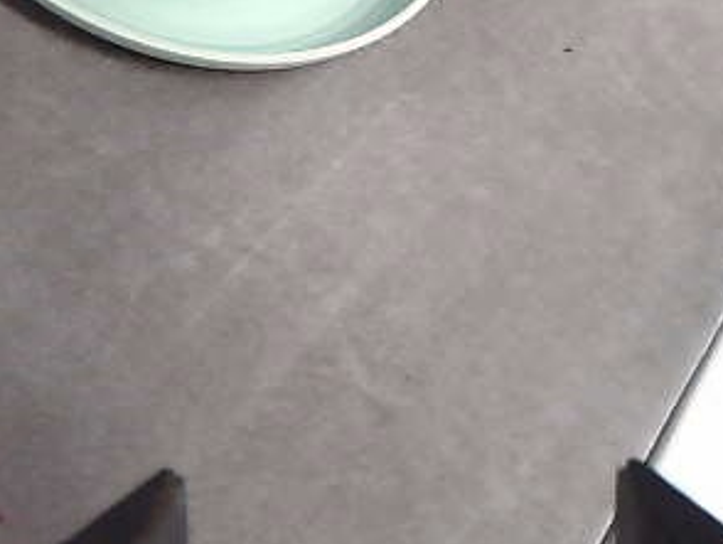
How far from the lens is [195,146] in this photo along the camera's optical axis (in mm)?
370

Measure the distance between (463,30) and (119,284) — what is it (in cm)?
17.3

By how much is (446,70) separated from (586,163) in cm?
6.4

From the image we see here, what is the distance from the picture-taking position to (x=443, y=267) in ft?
1.252

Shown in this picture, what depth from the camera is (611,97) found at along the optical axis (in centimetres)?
43.9

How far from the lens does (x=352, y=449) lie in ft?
1.129

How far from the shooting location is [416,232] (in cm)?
38.4

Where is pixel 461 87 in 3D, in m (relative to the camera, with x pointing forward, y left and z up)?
(0.418, -0.038, 0.070)

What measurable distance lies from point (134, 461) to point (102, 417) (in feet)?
0.051

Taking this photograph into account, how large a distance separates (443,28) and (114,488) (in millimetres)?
215

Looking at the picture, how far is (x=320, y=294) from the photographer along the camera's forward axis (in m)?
0.362

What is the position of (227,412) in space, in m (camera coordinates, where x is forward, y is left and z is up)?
(0.336, 0.040, -0.042)

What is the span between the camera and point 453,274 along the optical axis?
0.382 m

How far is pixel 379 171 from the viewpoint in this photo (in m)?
0.390

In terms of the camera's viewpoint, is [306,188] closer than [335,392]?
No

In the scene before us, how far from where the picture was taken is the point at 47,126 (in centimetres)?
35.5

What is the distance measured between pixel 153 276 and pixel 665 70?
0.235 meters

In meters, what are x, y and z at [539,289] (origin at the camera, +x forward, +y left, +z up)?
(0.390, -0.063, -0.006)

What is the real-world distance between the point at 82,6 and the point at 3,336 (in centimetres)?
11.3
